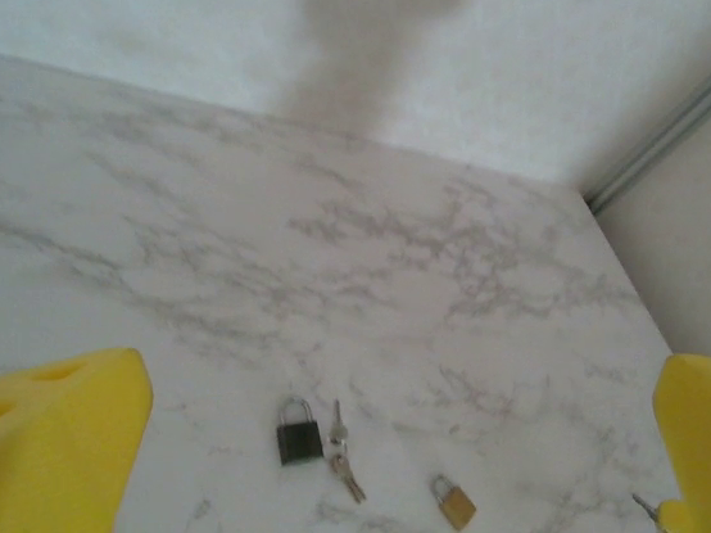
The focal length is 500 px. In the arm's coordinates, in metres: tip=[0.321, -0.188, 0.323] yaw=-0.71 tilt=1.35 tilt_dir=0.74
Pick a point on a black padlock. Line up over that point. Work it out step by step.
Black padlock: pixel (295, 442)
Spot straight below the gripper: below the image
Gap right in the image ≈ 0.066 m
Gap up in the image ≈ 0.107 m
Image right, in the arm's axes = (cos(yaw), sin(yaw)) = (cos(-0.71), sin(-0.71)) = (0.758, -0.652)
Image up, in the arm's axes = (-sin(yaw), cos(yaw)) = (0.652, 0.758)
Move = gap right × image right + gap up × image up = 0.066 × (0.758, -0.652) + 0.107 × (0.652, 0.758) = (0.120, 0.038) m
Target = tip + move = (0.321, -0.188) + (0.120, 0.038) = (0.441, -0.150) m
Length of the move = √(0.120² + 0.038²) = 0.126 m
Lined up before moving (within 0.02 m)? 0.126 ≥ 0.02, so no
